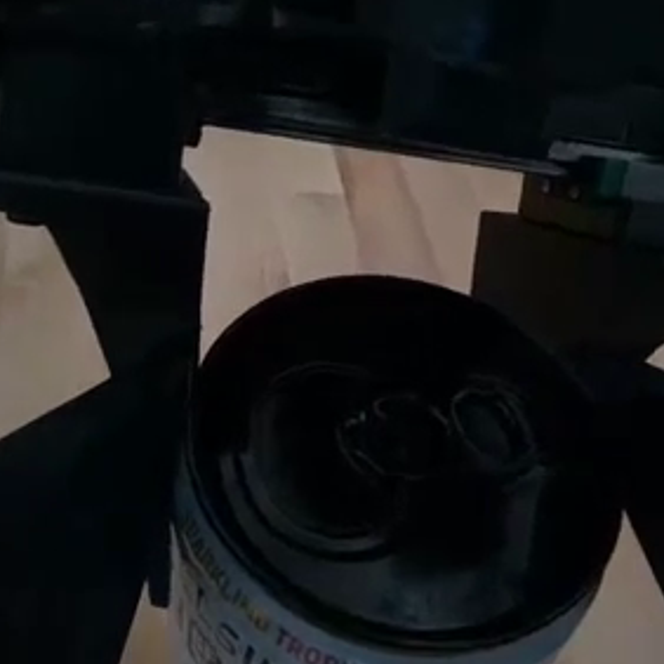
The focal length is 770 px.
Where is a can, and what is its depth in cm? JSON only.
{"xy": [401, 514], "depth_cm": 8.9}
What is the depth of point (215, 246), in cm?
40.4
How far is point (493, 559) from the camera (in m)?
0.09
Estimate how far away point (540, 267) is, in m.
0.14
